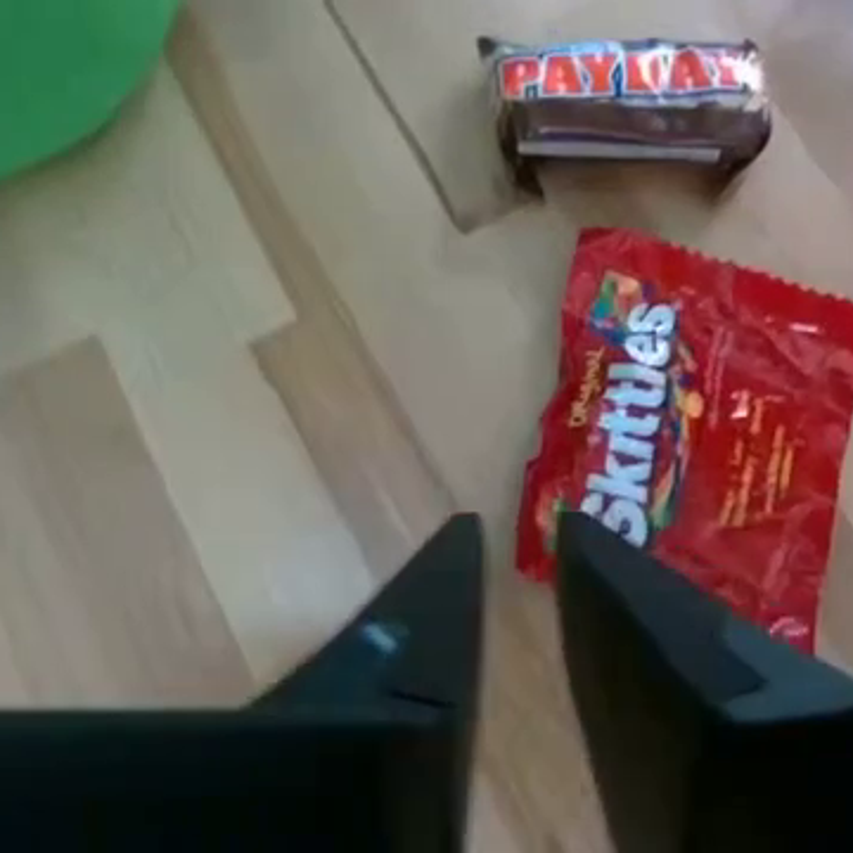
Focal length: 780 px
TCP approach distance the brown bar: 0.09 metres
side offset from the jaws to the red candy packet: right 0.04 metres
the brown bar vert. offset from the tool axis, wrist cam: up 0.06 metres
the red candy packet approach depth from fingertips: 0.05 metres
required lateral move for the brown bar: right
